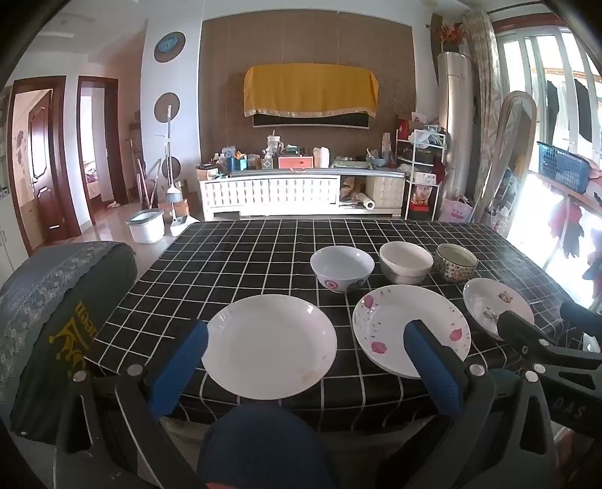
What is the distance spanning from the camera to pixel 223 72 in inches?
57.63

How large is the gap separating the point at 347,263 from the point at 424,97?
2098 millimetres

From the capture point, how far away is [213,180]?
160.3 centimetres

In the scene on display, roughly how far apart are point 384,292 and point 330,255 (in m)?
0.125

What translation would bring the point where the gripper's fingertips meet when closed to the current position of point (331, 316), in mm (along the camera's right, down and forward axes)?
(43, 65, 217)

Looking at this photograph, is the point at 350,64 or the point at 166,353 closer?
the point at 166,353

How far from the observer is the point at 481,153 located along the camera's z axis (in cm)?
145.9

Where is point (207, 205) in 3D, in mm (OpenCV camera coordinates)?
(-783, -373, 1730)

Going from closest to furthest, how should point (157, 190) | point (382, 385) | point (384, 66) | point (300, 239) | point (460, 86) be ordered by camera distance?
1. point (382, 385)
2. point (300, 239)
3. point (460, 86)
4. point (384, 66)
5. point (157, 190)

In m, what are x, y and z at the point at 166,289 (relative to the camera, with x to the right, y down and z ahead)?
(-0.271, 0.074, 0.394)

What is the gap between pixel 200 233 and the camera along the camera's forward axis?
0.621 m

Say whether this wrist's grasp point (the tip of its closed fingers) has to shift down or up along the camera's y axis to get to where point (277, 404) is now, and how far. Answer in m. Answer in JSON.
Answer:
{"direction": "down", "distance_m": 0.133}

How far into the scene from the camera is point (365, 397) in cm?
22.1

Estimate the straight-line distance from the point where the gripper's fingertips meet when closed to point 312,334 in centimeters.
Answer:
18.6

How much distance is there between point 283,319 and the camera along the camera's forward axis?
1.073 feet

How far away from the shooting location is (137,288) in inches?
15.20

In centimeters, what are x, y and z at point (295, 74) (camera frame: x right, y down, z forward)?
(-7.1, -144.2, 147.6)

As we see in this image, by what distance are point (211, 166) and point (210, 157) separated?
0.353m

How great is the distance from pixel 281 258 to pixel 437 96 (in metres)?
2.199

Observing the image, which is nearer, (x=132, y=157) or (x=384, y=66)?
(x=384, y=66)

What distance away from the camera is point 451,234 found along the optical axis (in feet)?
2.056

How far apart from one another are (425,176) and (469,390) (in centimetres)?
194.3

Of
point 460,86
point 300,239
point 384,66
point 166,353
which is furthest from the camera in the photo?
point 384,66

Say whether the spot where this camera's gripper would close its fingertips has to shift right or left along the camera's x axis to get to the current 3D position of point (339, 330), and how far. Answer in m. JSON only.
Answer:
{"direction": "right", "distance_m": 0.053}

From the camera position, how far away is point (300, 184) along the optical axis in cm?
169.5

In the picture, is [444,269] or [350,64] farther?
[350,64]

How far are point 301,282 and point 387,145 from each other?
187.6cm
